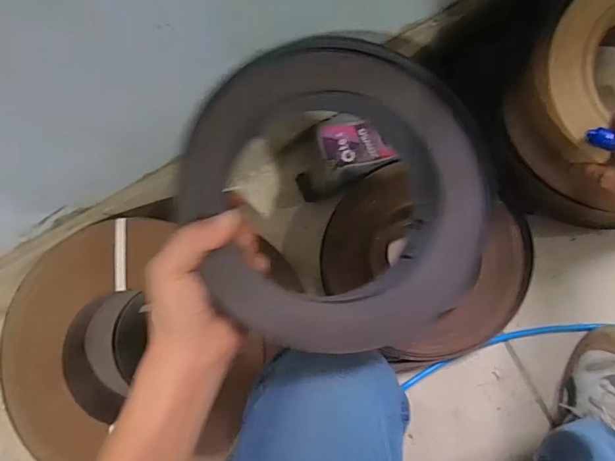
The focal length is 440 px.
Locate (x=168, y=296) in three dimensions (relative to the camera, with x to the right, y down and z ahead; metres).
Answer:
(-0.098, 0.046, 0.309)

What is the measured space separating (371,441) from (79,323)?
40.3cm

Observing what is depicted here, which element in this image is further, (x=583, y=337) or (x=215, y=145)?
(x=583, y=337)

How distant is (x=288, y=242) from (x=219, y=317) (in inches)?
13.70

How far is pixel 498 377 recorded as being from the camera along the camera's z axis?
0.633 m

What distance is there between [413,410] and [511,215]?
30.8cm

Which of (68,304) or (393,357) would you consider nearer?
(68,304)

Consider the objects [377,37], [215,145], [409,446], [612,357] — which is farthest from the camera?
[409,446]

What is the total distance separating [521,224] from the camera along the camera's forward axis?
594 millimetres

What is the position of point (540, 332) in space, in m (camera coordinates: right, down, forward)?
(0.331, 0.144, 0.624)

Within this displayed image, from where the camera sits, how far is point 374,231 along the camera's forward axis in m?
0.626

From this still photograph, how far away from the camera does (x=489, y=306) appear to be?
61.0cm

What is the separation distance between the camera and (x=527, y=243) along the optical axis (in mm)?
596

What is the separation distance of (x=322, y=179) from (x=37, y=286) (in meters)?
0.395

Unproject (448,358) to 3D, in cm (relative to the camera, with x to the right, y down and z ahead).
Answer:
(19.8, 18.1, 62.0)

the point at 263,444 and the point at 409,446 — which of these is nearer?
the point at 263,444

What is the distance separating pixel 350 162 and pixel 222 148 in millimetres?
300

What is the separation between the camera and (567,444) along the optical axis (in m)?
0.381

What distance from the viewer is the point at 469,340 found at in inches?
24.40

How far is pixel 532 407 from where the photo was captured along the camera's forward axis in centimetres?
63.4

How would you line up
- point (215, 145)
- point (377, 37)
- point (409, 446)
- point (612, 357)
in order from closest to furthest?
point (215, 145)
point (377, 37)
point (612, 357)
point (409, 446)

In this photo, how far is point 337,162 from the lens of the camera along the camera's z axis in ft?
2.020

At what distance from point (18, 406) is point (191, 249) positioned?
0.424 meters
